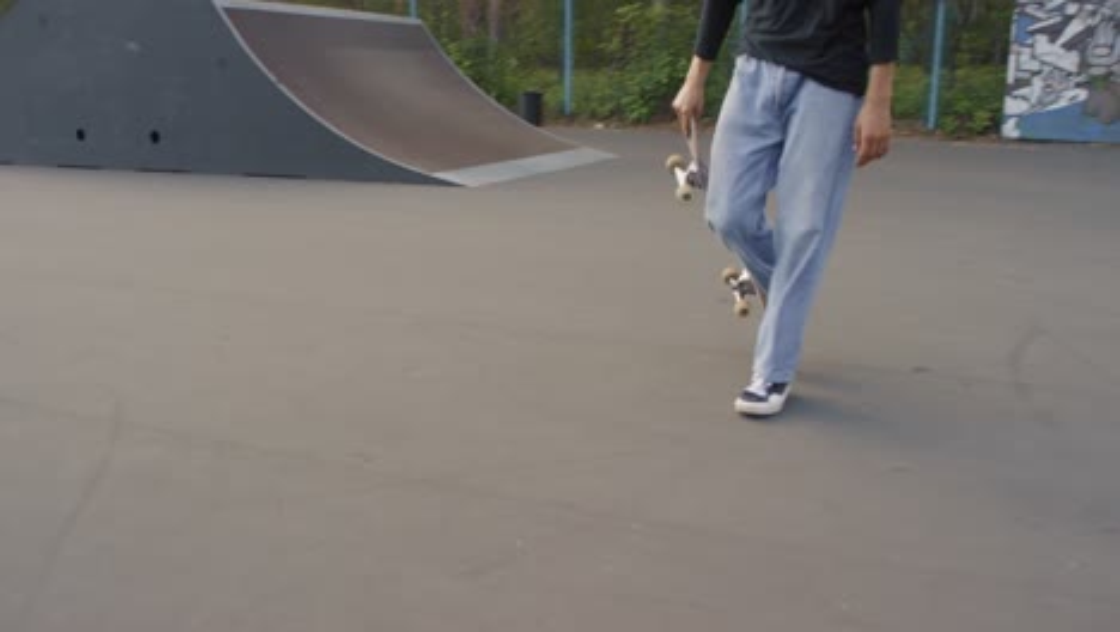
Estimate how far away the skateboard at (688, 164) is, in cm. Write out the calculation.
Opposite edges: (691, 119), (703, 188)
Physical size ≈ 23.3 cm
Apparent size = √((703 − 691)² + (188 − 119)²) = 70 px
Focal length ≈ 1090 px
Depth = focal length × physical size / apparent size = 1090 × 23.3 / 70 = 362.8 cm
